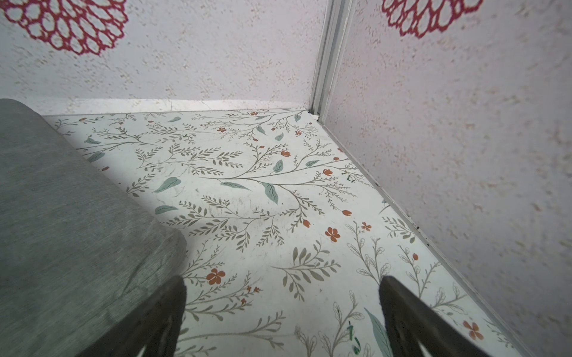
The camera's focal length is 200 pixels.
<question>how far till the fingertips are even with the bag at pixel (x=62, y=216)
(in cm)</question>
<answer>It's 6.9 cm.</answer>
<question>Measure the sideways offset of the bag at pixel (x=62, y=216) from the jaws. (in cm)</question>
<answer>18.3 cm to the left or so.</answer>
